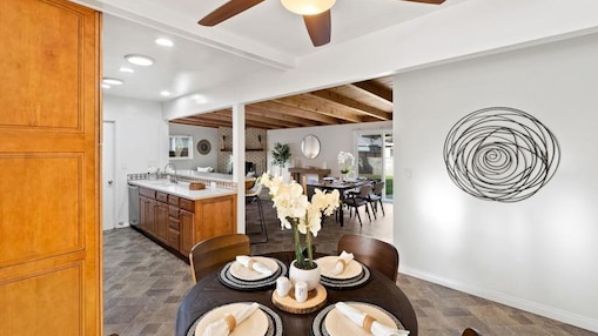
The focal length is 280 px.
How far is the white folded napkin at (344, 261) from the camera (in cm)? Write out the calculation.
Endpoints: (352, 253), (334, 273)
Physical size ≈ 15.4 cm
Size in pixels = √((352 − 334)² + (273 − 253)²) = 27 px
Depth = focal length × physical size / size in pixels = 280 × 15.4 / 27 = 159.7 cm
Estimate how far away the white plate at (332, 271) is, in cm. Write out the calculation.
Endpoints: (317, 264), (362, 269)
Physical size ≈ 26.2 cm
Size in pixels = √((362 − 317)² + (269 − 264)²) = 45 px
Depth = focal length × physical size / size in pixels = 280 × 26.2 / 45 = 163.0 cm
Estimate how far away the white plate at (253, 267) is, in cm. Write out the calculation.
Endpoints: (229, 267), (279, 269)
Physical size ≈ 27.4 cm
Size in pixels = √((279 − 229)² + (269 − 267)²) = 50 px
Depth = focal length × physical size / size in pixels = 280 × 27.4 / 50 = 153.4 cm
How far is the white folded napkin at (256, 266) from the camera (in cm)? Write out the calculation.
Endpoints: (236, 256), (272, 273)
Physical size ≈ 22.9 cm
Size in pixels = √((272 − 236)² + (273 − 256)²) = 40 px
Depth = focal length × physical size / size in pixels = 280 × 22.9 / 40 = 160.3 cm
